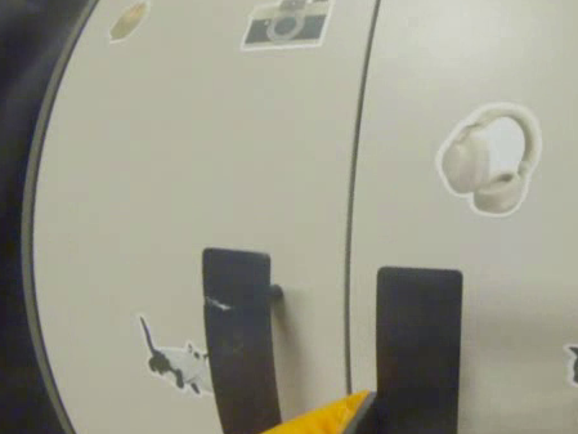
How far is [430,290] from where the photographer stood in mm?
128

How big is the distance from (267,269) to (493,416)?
12.8 centimetres

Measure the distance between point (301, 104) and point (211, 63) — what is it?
0.075 metres

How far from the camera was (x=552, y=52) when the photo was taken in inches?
5.86

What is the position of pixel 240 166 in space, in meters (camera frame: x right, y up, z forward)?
(-0.027, 0.029, 0.214)

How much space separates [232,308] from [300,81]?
12.7 centimetres

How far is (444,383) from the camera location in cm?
12.7

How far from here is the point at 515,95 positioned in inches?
6.16

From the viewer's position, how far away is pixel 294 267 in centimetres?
19.9

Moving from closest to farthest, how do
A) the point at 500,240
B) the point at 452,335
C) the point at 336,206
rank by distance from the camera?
the point at 452,335 → the point at 500,240 → the point at 336,206

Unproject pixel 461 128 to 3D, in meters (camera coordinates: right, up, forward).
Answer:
(0.074, 0.046, 0.165)

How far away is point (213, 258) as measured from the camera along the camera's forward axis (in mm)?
169

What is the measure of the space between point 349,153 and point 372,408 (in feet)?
0.416

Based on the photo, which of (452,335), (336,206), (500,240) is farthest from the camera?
(336,206)

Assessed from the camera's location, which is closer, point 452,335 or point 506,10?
point 452,335

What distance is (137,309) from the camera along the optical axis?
9.66 inches

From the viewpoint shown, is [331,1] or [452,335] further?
[331,1]

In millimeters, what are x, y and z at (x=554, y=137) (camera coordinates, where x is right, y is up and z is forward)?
(112, 42, 147)

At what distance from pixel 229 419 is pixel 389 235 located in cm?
12.2

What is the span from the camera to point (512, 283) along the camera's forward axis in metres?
0.153

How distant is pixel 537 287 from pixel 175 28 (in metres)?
0.281

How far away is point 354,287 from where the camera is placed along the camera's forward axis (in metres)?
0.184

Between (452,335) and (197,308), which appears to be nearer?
(452,335)
